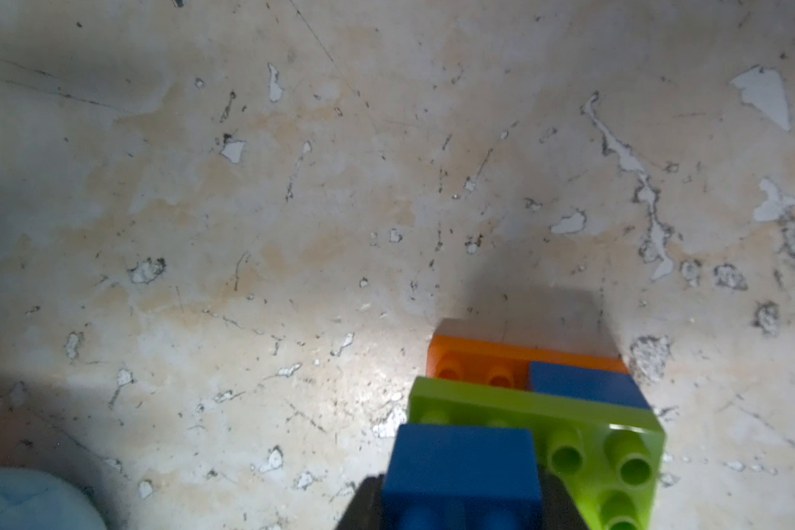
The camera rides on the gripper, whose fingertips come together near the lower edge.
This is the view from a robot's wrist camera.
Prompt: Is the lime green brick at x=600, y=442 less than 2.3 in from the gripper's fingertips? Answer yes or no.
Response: yes

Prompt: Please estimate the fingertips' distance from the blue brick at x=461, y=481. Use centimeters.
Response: 1.5 cm

